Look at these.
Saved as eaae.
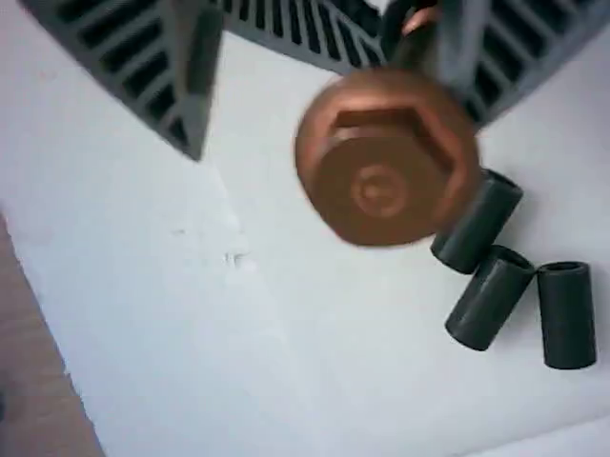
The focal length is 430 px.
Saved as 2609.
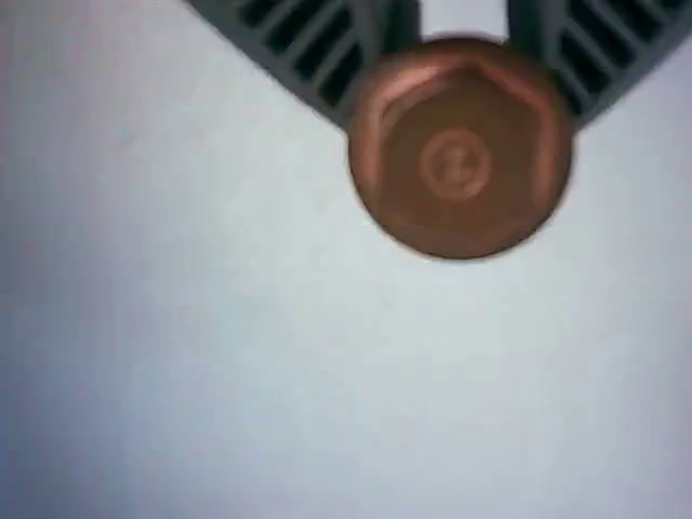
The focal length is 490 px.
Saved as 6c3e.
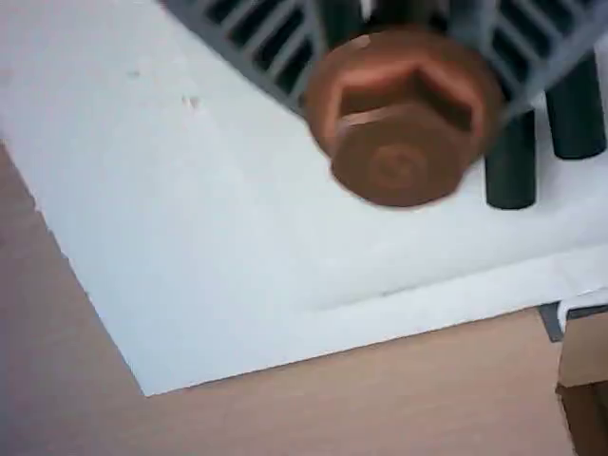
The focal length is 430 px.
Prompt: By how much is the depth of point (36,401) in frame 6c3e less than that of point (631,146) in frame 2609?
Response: 5.9 cm.

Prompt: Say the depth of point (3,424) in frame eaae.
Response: Approx. 26.8 cm.

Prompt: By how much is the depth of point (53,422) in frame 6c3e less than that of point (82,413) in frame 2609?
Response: 5.0 cm.

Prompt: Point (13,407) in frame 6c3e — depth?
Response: Approx. 25.6 cm.

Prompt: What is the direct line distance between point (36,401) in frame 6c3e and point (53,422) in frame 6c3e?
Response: Approx. 1.6 cm.

